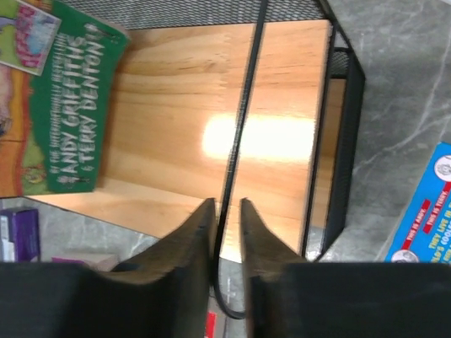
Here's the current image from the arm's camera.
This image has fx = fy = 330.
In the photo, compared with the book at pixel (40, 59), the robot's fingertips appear lower.
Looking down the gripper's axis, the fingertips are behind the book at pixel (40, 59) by 9.9 centimeters.
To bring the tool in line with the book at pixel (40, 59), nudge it left.
